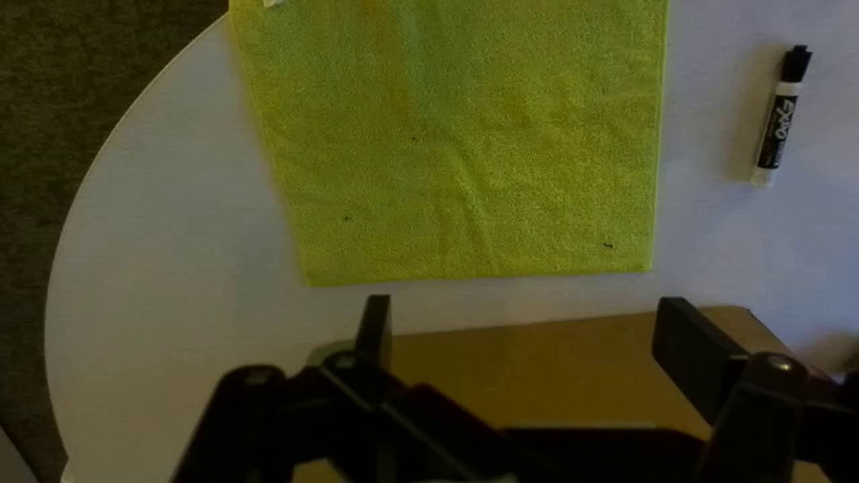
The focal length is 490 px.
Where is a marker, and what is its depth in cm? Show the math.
Position in the image: (797, 56)
Edge pixels: (760, 186), (801, 44)
Size in pixels = sqrt((801 - 760)^2 + (186 - 44)^2) = 148 px
Physical size: about 12.5 cm
Depth = focal length * physical size / size in pixels = 490 * 12.5 / 148 = 41.4 cm
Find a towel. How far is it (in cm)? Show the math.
Position in the image: (458, 113)
Edge pixels: (266, 142), (658, 142)
Size in pixels = 658 - 266 = 392 px
Physical size: about 37.1 cm
Depth = focal length * physical size / size in pixels = 490 * 37.1 / 392 = 46.4 cm
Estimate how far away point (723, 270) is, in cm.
51.9
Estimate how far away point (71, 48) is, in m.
1.238
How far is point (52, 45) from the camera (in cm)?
123.8
